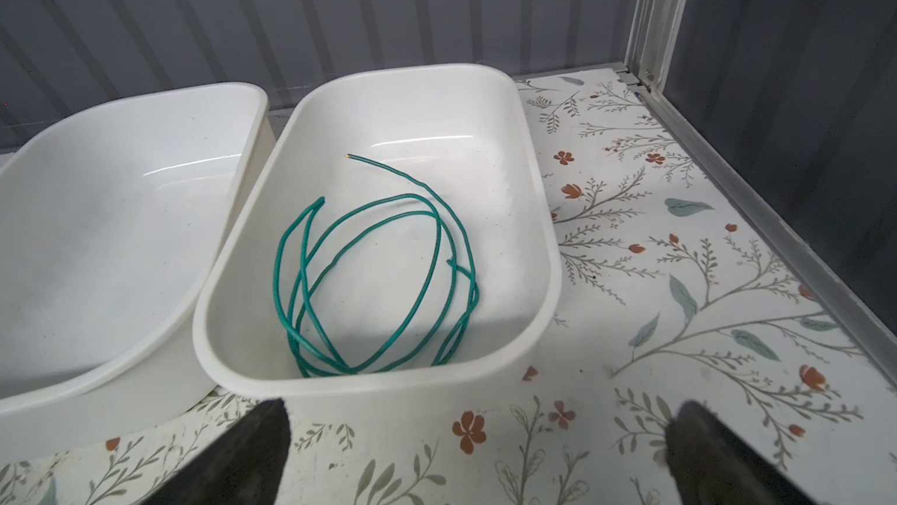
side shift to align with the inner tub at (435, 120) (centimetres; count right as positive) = -3
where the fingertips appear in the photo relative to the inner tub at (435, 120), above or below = below
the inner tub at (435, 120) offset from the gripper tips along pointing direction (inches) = 11
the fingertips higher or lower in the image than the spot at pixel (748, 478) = higher
